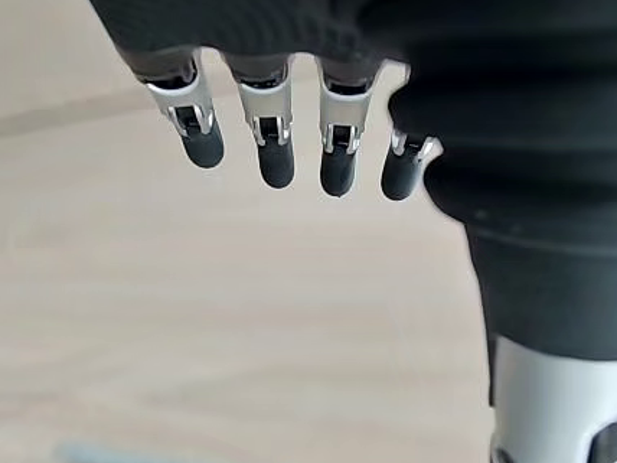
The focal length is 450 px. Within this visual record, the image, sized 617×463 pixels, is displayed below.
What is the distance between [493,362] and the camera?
8.0 centimetres

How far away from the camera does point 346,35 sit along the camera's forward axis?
0.077 metres

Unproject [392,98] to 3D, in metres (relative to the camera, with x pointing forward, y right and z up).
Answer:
(0.074, 0.013, 0.020)

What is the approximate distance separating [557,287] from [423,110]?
0.031 meters

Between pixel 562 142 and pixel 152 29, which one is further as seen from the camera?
pixel 152 29

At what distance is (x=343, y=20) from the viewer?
0.240ft

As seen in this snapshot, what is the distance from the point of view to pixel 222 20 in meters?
0.085

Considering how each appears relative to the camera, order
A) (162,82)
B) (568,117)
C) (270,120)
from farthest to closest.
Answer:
(270,120), (162,82), (568,117)

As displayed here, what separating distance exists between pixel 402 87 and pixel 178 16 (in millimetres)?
43

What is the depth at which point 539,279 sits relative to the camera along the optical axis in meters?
0.064

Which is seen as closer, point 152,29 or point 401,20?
point 401,20

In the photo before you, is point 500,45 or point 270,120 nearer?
point 500,45

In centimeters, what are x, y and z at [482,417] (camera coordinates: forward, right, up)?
(27.2, 10.9, -11.7)

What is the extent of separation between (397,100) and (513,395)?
54 mm

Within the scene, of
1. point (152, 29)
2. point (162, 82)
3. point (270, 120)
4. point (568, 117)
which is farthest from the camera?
point (270, 120)

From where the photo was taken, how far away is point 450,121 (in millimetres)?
64

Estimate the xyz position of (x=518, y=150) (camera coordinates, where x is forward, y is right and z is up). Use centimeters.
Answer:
(6.1, 2.7, 1.0)

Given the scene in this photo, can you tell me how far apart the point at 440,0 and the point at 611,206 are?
32 millimetres

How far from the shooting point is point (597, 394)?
67 millimetres

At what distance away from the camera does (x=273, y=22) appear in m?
0.081

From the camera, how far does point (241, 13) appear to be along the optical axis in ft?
0.267

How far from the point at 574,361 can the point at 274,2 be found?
0.238 feet

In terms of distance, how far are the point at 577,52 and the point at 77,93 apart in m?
0.660
